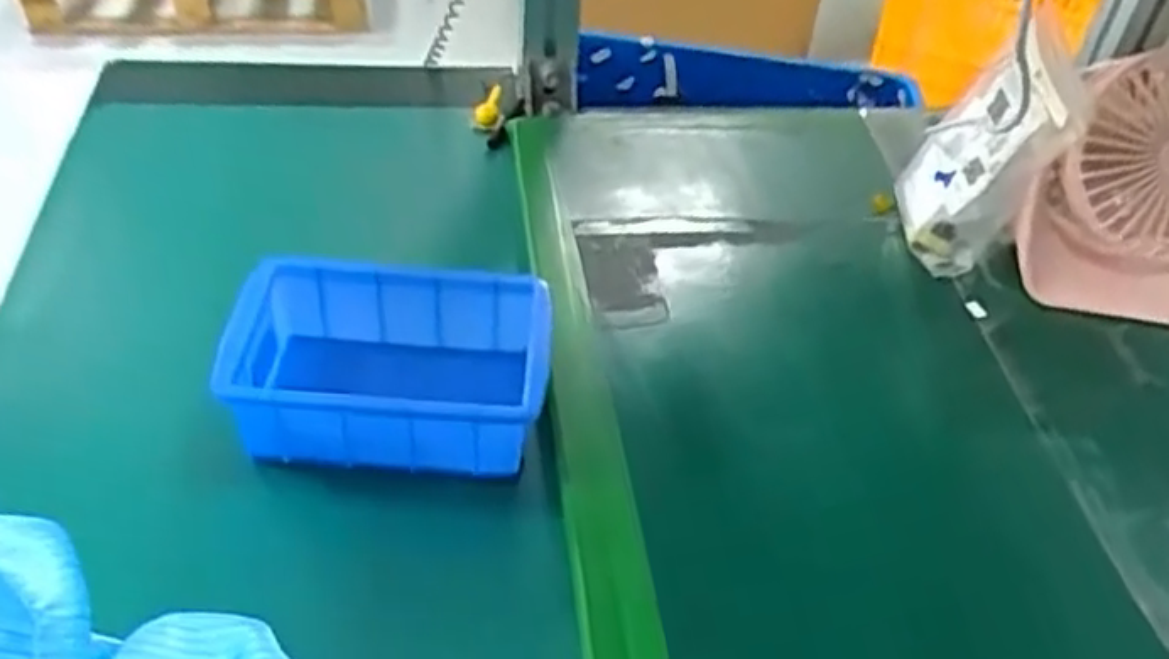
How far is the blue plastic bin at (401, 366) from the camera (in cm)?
50.3
